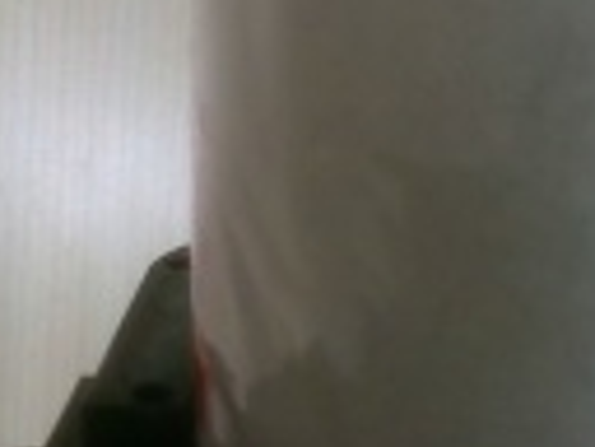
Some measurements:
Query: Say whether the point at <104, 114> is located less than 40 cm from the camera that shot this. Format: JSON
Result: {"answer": true}
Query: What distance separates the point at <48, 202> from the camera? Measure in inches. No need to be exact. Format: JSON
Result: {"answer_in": 11}
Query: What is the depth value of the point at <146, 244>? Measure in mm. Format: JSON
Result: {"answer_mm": 340}
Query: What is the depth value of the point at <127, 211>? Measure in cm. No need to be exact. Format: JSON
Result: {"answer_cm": 33}
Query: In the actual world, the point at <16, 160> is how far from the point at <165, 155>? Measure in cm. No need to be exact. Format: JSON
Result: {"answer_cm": 10}
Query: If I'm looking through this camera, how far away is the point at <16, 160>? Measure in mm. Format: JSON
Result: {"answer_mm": 261}
